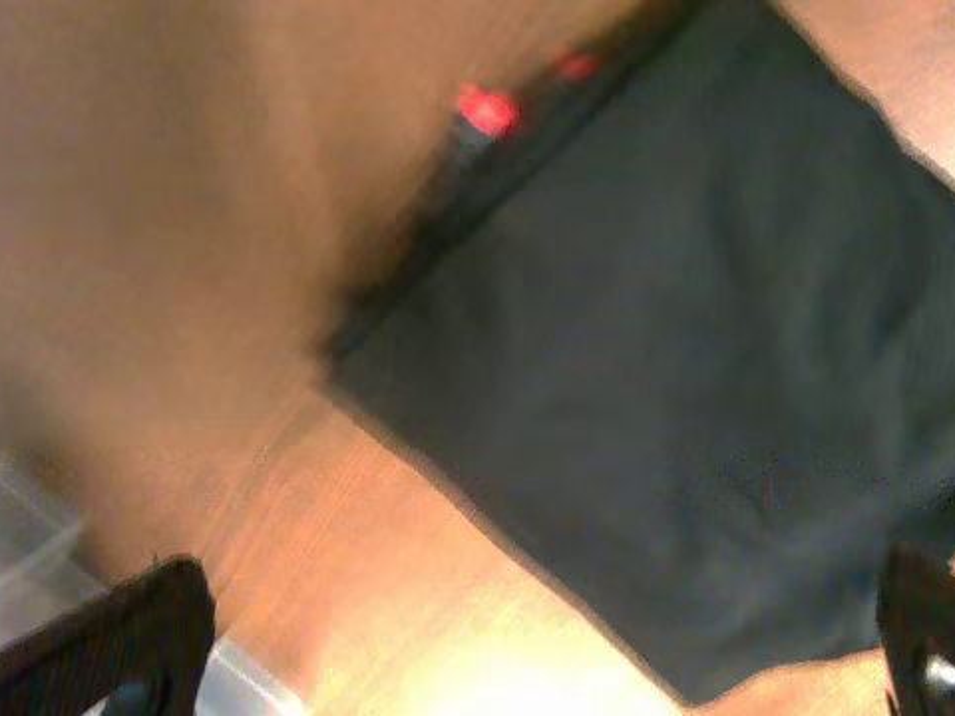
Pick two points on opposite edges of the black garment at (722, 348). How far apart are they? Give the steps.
True size: about 23.3 cm
Edges: (500, 149), (952, 554)
Size in the image = sqrt((952 - 500)^2 + (554 - 149)^2) = 607 px
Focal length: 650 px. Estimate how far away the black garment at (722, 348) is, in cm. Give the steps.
Distance from the camera = focal length * true size / size in the image = 650 * 23.3 / 607 = 25.0 cm
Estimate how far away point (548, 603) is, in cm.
30.6
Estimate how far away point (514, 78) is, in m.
0.239
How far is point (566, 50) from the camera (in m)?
0.232
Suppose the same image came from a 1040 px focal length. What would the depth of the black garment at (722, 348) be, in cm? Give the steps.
Distance from the camera = focal length * true size / size in the image = 1040 * 23.3 / 607 = 39.9 cm
